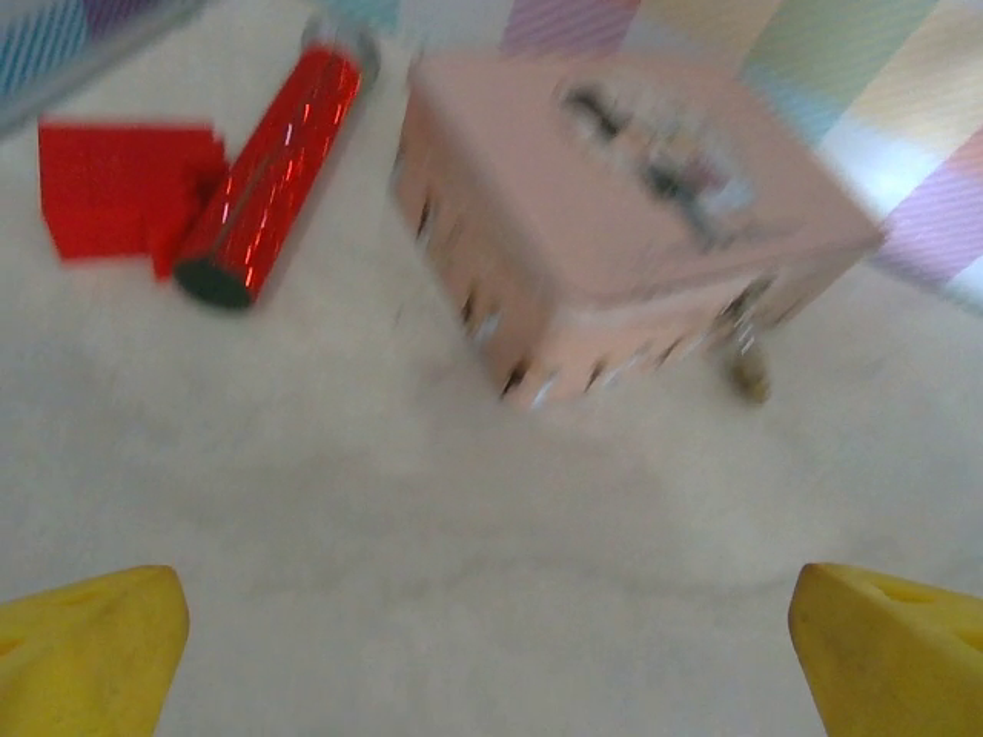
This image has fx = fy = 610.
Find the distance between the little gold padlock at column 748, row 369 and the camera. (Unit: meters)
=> From where the picture was taken, the little gold padlock at column 748, row 369 is about 0.349 m away.
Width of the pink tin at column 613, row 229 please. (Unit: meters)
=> The pink tin at column 613, row 229 is approximately 0.273 m in width.
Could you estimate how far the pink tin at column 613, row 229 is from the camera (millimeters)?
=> The pink tin at column 613, row 229 sits 277 mm from the camera.
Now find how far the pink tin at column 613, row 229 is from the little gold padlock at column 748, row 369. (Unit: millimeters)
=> A string stretched from the little gold padlock at column 748, row 369 to the pink tin at column 613, row 229 would measure 135 mm.
